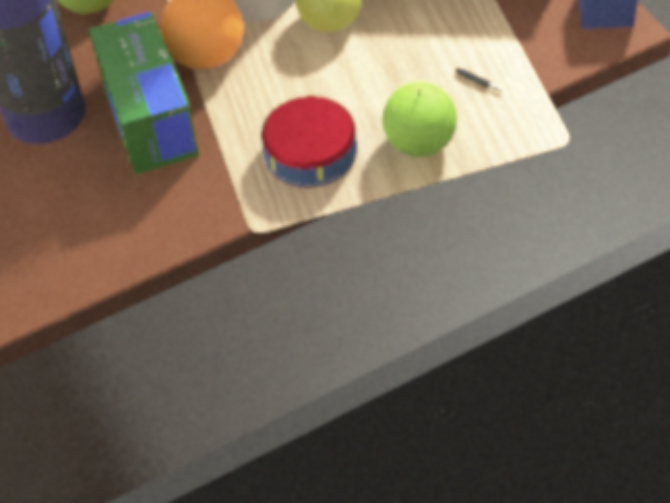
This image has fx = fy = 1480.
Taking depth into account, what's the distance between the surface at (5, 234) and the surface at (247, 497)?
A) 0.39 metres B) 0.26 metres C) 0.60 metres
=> A
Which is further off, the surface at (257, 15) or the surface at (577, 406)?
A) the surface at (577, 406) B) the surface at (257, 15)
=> B
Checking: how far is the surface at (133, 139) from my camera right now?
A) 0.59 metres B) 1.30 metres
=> B
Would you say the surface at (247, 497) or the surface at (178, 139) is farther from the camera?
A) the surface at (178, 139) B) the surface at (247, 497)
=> A
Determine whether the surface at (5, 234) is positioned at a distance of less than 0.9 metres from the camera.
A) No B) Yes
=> A
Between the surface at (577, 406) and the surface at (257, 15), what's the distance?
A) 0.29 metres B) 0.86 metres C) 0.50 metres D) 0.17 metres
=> C
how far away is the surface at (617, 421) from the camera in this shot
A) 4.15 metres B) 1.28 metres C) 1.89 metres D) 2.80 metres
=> B
